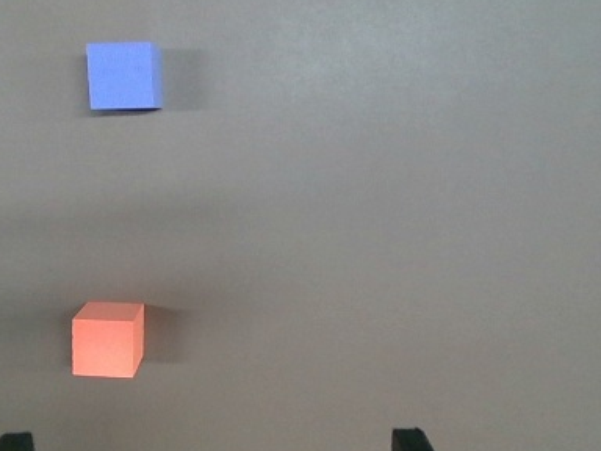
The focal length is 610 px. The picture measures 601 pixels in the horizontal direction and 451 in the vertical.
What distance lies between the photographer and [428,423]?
2.316 ft

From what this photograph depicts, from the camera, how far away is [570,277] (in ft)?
2.234

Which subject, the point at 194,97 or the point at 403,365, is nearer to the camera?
the point at 194,97

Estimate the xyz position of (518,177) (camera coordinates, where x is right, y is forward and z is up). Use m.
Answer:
(0.228, 0.653, 0.050)

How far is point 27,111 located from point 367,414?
496 mm

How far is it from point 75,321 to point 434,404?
15.97 inches

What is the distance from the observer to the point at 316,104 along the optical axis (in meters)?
0.622

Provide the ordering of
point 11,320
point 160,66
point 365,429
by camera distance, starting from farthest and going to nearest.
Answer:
point 365,429, point 11,320, point 160,66

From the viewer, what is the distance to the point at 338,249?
65.6cm

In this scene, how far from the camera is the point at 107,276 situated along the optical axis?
2.111 feet

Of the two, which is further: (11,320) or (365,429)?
(365,429)

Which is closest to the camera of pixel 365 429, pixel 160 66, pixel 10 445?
pixel 10 445

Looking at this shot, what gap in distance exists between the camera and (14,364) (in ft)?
2.155

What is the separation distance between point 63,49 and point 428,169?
15.49 inches

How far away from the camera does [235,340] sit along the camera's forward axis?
66.9 cm

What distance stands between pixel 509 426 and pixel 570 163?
1.000ft

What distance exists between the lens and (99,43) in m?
0.593

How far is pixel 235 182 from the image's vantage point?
63.2cm

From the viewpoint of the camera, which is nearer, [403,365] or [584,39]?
[584,39]

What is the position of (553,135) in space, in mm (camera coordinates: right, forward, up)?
(261, 646, 94)

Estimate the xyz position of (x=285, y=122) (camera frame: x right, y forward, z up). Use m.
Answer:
(-0.016, 0.623, 0.105)

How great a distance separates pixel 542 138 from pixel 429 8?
179 millimetres

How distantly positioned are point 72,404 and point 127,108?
0.350 meters
